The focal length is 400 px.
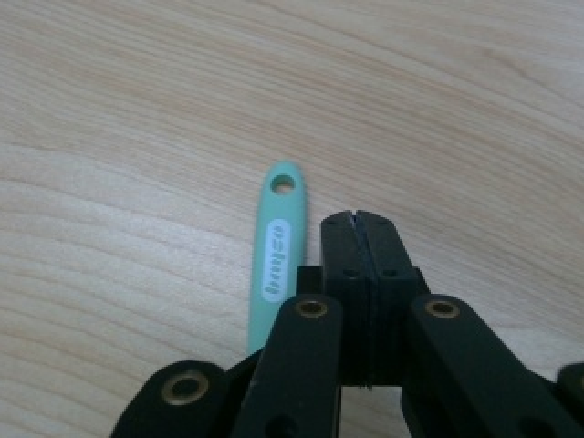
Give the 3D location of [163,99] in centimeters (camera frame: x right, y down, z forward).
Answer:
(-4.7, -4.4, 14.8)

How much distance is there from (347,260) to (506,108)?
0.312 feet

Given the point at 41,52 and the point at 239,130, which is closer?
the point at 239,130

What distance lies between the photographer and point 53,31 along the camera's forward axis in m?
0.164

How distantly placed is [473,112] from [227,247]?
0.316 ft

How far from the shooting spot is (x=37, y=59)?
0.160 m

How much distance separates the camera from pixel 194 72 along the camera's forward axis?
15.1 cm

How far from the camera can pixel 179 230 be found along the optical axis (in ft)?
0.423

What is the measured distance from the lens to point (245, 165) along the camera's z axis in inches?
5.32

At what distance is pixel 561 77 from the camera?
0.450ft

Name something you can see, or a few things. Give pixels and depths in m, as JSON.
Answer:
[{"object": "spatula", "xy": [276, 252], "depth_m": 0.116}]

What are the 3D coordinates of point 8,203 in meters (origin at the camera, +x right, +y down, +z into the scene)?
(-0.094, -0.005, 0.137)

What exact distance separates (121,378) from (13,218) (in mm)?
66

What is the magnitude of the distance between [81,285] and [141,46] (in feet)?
0.307

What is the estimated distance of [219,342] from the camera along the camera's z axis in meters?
0.116

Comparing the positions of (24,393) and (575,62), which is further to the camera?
(575,62)

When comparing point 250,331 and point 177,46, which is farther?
point 177,46

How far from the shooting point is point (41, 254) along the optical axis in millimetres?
130
